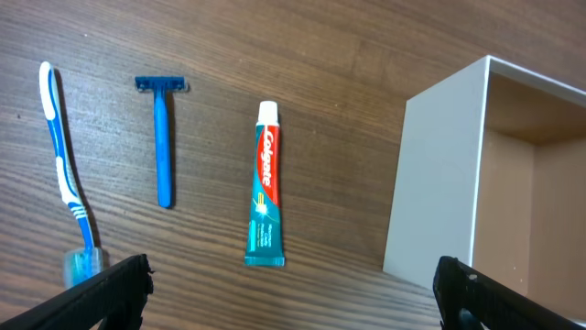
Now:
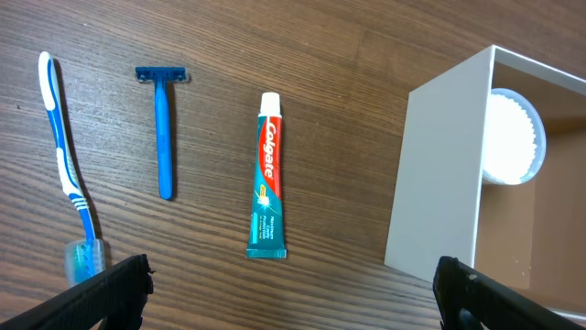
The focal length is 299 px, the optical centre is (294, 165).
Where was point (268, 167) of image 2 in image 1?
[266, 175]
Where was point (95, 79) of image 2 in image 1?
[95, 88]
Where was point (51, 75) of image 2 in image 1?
[52, 85]
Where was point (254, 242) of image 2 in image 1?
[252, 250]
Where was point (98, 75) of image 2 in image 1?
[98, 85]
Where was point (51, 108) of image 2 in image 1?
[51, 117]
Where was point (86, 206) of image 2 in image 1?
[85, 215]
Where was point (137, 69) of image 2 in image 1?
[137, 78]
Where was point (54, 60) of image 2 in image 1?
[55, 69]
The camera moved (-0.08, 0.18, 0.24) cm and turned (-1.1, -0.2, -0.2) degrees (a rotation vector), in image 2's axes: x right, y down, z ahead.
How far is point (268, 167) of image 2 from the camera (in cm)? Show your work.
Match in image 1: (266, 175)
Lens distortion: small
With the camera's turn undone = (266, 175) rotated by (1.1, 0.2, 0.2) degrees = (267, 169)
Disparity in y = 169 - 167 = 2 px, too small to triangulate
Depth by eye ≈ 25.6 cm
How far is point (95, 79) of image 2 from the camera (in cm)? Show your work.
Match in image 1: (95, 88)
Lens distortion: small
With the camera's turn undone = (95, 88) rotated by (1.1, 0.2, 0.2) degrees = (96, 81)
Disparity in y = 81 - 79 = 2 px, too small to triangulate
Depth by eye ≈ 24.8 cm
